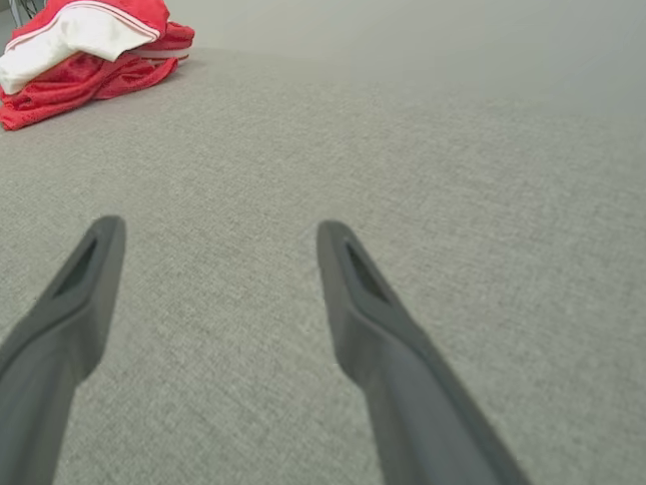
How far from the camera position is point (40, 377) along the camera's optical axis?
0.07 metres

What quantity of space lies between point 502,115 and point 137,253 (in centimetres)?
24.5

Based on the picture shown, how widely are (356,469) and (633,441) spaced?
0.08 metres

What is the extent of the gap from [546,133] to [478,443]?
0.910 feet

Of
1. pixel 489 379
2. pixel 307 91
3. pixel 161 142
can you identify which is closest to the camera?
pixel 489 379

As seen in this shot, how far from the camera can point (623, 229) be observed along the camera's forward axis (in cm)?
23.4

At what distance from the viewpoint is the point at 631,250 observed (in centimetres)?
22.4

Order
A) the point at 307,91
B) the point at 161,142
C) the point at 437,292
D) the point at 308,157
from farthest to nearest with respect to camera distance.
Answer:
the point at 307,91, the point at 161,142, the point at 308,157, the point at 437,292

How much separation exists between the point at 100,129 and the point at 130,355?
0.23 meters

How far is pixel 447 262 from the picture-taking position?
22.2 centimetres

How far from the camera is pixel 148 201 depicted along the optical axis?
0.27m

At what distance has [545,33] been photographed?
1.980ft

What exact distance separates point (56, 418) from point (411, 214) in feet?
0.66

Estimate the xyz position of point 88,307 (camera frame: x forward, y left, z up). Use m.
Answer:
(0.078, 0.039, -0.011)

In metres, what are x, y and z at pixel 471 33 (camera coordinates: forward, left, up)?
(0.650, -0.187, 0.268)

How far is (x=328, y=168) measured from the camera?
11.17 inches

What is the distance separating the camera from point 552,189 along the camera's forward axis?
0.26 metres

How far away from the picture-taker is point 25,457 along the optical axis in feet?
0.19

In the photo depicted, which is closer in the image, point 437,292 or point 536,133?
point 437,292

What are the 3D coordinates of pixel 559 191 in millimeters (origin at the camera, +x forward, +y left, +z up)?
(258, -112, 25)

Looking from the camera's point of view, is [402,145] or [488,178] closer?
[488,178]

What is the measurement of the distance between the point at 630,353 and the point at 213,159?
223 millimetres

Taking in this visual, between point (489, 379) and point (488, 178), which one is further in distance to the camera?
point (488, 178)
